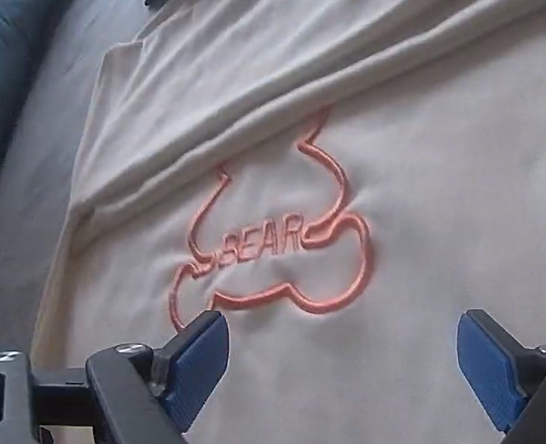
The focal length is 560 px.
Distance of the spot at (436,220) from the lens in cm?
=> 21.3 cm
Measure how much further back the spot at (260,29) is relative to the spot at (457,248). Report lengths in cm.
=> 15.6 cm
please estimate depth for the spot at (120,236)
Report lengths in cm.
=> 40.7 cm
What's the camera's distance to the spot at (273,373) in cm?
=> 24.6 cm
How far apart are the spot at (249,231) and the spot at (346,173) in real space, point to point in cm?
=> 6.4 cm
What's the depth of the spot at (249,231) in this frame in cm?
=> 29.3 cm
